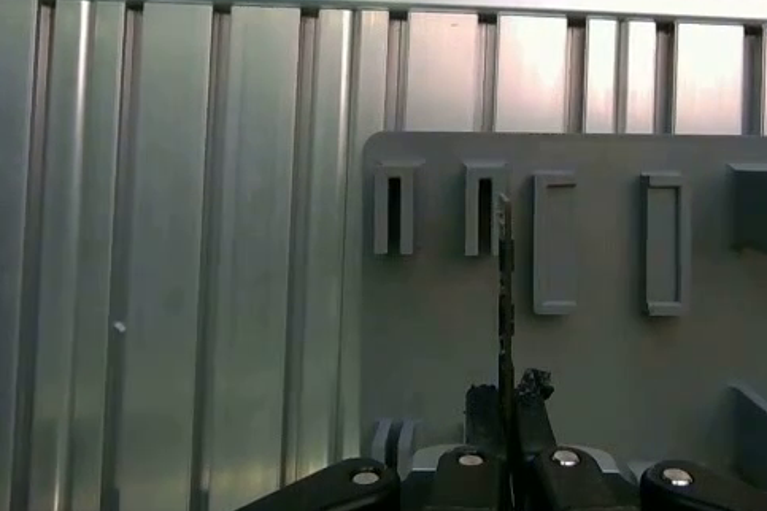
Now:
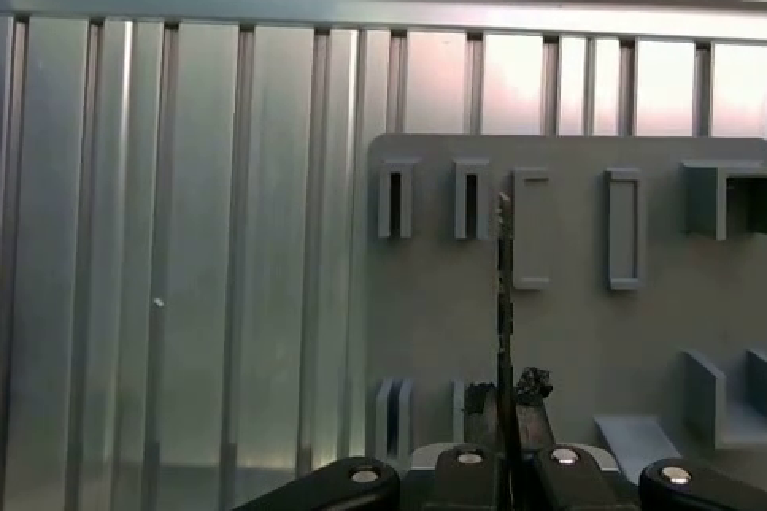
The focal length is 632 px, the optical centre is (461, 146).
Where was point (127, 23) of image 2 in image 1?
[83, 2]
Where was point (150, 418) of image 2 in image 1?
[108, 462]
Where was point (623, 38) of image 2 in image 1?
[660, 21]
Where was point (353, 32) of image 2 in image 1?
[345, 13]
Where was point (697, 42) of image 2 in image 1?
[747, 24]
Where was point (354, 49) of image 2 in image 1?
[347, 33]
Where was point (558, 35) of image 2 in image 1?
[584, 17]
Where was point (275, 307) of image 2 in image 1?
[254, 333]
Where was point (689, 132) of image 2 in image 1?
[738, 130]
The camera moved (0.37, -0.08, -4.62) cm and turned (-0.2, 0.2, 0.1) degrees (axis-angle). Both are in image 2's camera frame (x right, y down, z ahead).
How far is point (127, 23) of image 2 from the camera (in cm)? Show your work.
In image 1: (83, 2)
Lens distortion: small
With the camera's turn undone = (83, 2) rotated by (0.2, -0.2, -0.1) degrees = (79, 0)
Shift in x = 79 - 127 = -48 px
Pixels from centre = 79 - 461 = -382 px
Depth = (focal length * move right - pixels from centre * move ahead) / shift = (632 * 0.37 - (-382) * (-4.62)) / (-48) = (233.84 - 1764.84) / (-48) = -1531 / (-48) = 31.9 cm
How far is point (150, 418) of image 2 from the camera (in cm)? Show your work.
In image 1: (108, 462)
Lens distortion: small
With the camera's turn undone = (108, 462) rotated by (0.2, -0.2, -0.1) degrees = (106, 460)
Shift in x = 106 - 150 = -44 px
Pixels from centre = 106 - 461 = -355 px
Depth = (focal length * move right - pixels from centre * move ahead) / shift = (632 * 0.37 - (-355) * (-4.62)) / (-44) = (233.84 - 1640.1) / (-44) = -1406.26 / (-44) = 32.0 cm
